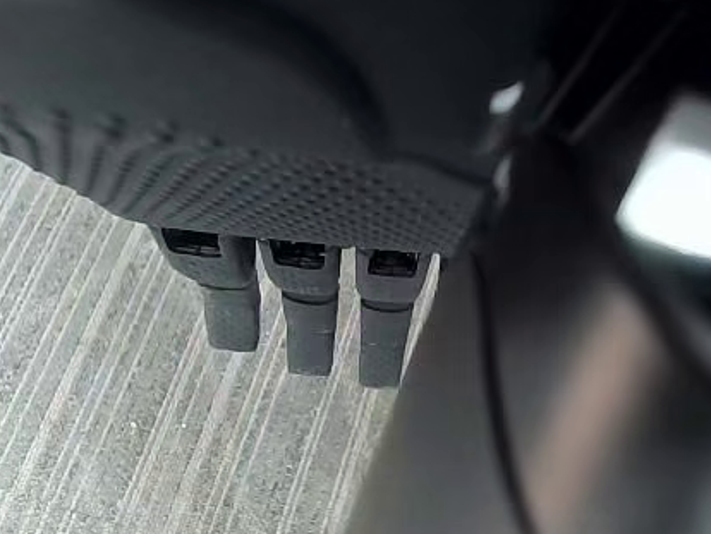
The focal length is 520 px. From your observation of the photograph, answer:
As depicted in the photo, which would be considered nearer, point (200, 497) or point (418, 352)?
point (418, 352)

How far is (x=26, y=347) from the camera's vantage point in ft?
1.38

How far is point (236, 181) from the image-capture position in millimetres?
76

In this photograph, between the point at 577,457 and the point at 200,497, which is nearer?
the point at 577,457

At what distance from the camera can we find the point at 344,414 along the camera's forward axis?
16.82 inches

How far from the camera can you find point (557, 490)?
6.1 cm

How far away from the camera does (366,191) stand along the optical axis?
0.07 meters

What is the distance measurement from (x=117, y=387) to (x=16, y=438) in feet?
0.24

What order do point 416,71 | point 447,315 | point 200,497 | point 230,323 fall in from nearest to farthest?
point 416,71 < point 447,315 < point 230,323 < point 200,497

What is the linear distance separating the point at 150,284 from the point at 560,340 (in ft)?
1.38

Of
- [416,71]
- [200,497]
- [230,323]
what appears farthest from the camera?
[200,497]

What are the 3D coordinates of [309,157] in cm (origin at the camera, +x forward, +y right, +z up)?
(6.6, -0.6, 1.4)

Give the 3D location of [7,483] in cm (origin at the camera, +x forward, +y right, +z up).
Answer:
(40.2, -24.6, -15.5)

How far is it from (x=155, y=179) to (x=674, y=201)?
0.07 m

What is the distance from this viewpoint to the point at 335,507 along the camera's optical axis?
0.41 m

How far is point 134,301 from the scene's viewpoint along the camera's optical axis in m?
0.43

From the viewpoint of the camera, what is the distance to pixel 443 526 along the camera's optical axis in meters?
0.07

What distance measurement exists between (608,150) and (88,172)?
7.1 cm

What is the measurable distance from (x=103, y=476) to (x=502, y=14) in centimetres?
44.8

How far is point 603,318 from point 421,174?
0.03 metres

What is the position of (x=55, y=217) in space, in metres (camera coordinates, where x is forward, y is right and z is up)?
(0.441, -0.232, 0.039)

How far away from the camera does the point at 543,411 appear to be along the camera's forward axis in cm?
6.3
